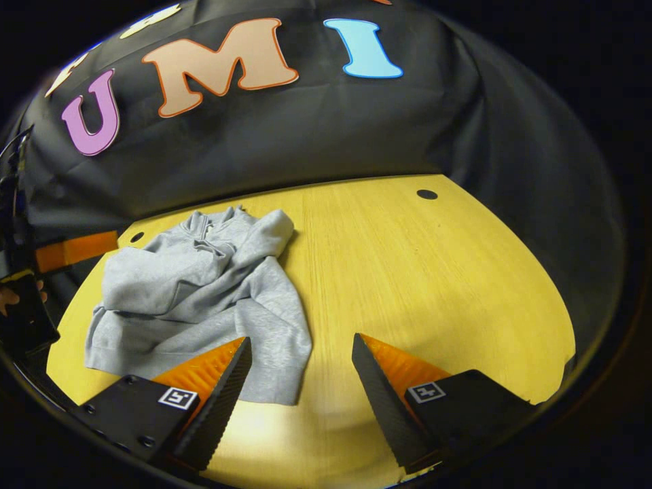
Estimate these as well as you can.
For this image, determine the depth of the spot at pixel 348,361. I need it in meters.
0.214

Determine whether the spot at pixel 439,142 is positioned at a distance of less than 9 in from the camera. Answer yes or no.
no

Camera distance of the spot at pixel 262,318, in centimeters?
25.1

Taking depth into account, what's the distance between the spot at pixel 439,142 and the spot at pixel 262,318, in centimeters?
68.8

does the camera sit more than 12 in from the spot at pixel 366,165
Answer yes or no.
yes

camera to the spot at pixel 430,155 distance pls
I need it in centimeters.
56.8

